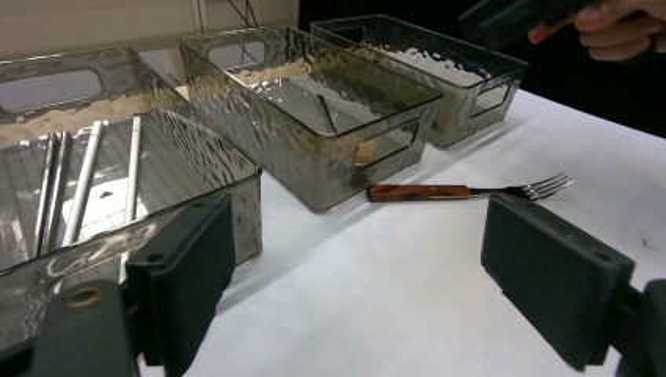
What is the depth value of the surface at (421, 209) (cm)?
30.9cm
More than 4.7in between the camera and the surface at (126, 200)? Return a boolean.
True
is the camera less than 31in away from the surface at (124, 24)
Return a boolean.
False
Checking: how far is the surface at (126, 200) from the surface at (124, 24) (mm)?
1201mm
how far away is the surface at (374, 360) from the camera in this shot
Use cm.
20.0cm
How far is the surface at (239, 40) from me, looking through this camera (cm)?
43.0cm
